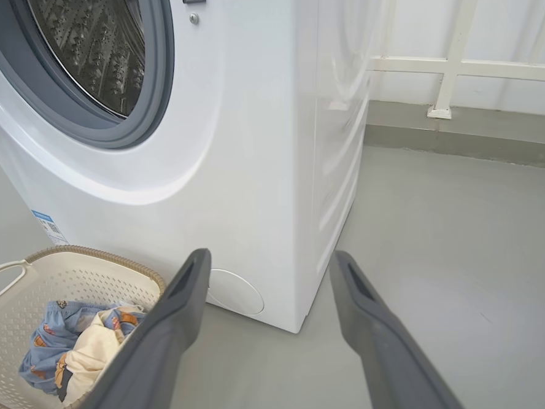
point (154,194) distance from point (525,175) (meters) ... 0.91
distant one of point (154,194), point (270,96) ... point (154,194)
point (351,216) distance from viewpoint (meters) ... 0.71
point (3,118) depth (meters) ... 0.44
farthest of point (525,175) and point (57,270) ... point (525,175)
